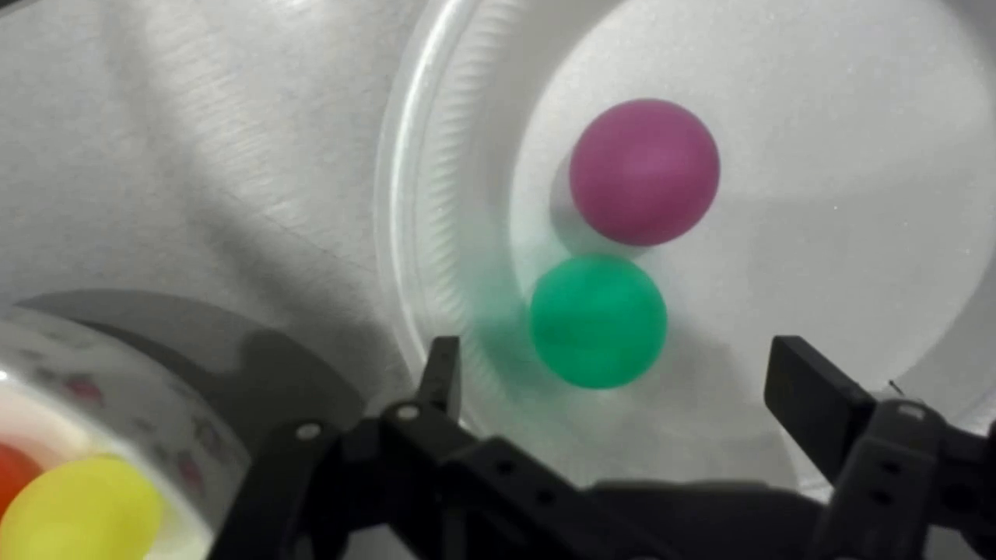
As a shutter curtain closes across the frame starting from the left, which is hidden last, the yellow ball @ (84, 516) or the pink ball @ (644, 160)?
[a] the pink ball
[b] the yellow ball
a
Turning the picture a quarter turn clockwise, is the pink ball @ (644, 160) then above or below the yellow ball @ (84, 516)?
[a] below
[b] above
a
